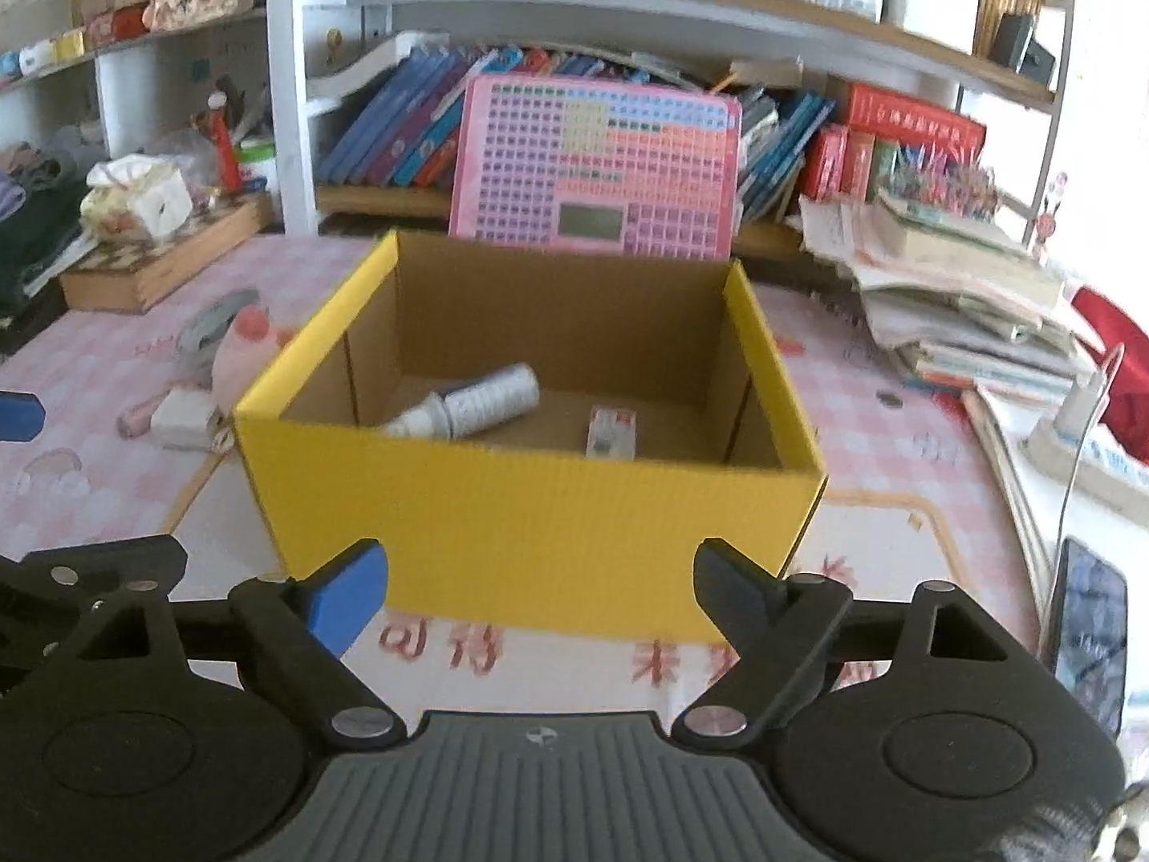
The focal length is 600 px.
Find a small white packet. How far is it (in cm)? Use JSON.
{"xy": [611, 431], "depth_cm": 39.3}
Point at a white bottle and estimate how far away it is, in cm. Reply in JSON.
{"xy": [477, 401], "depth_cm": 39.1}
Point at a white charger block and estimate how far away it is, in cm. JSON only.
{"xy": [184, 421], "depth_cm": 36.7}
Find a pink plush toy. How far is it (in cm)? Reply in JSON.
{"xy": [245, 345], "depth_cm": 35.8}
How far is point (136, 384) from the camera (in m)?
0.44
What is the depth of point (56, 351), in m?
0.48
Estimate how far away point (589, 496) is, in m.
0.23
